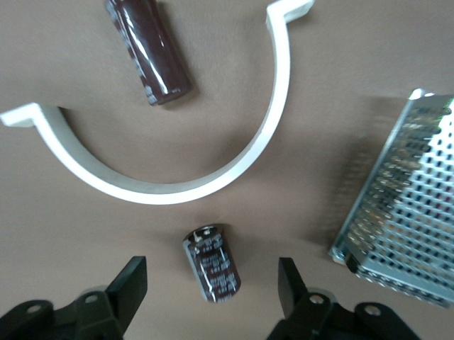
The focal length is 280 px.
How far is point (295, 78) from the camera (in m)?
0.178
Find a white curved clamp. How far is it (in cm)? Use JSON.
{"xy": [177, 188], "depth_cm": 18.7}
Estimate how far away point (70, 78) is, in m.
0.184
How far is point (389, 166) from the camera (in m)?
0.175
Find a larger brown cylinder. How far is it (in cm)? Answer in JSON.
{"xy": [149, 50], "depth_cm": 15.4}
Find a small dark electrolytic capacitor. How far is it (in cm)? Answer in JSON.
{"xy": [213, 263], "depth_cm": 18.7}
